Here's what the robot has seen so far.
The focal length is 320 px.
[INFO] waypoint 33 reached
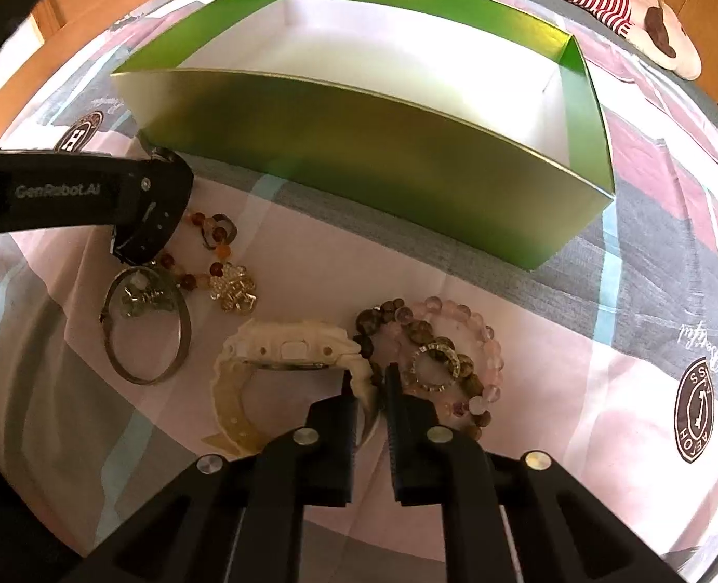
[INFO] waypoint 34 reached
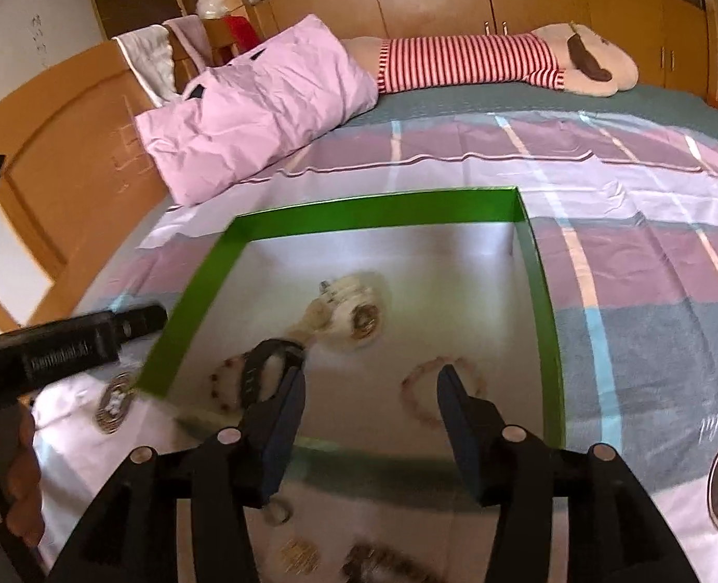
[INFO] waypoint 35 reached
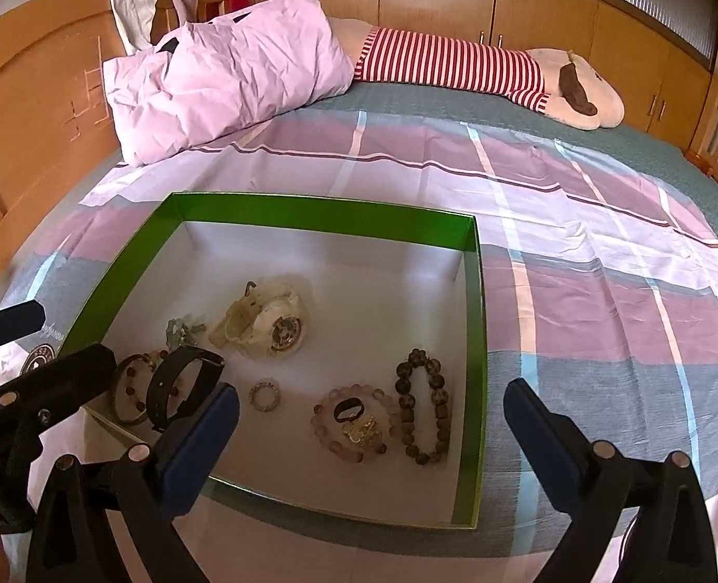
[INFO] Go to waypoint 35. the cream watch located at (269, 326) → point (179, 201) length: 17 cm
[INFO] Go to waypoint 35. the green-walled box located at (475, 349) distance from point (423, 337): 7 cm
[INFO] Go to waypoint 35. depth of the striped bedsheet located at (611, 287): 27 cm
